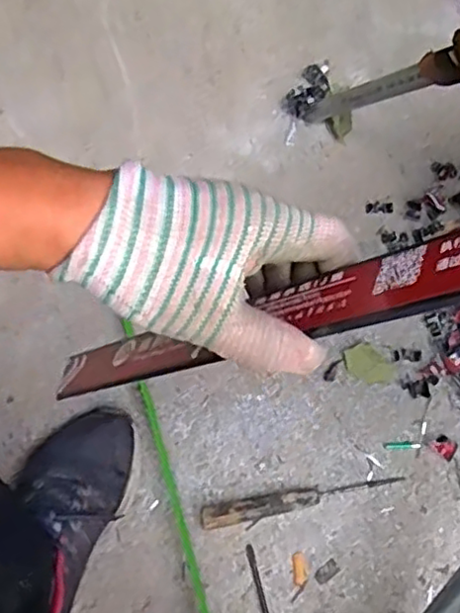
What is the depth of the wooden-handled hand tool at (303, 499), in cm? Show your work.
Opposite edges: (199, 518), (404, 479)
Physical span parallel to the image plane ~ 22.8 cm
Span in pixels = sqrt((404 - 199)**2 + (518 - 479)**2) = 209 px
Focal length ~ 650 px
Depth = focal length * physical span / span in pixels = 650 * 22.8 / 209 = 70.9 cm
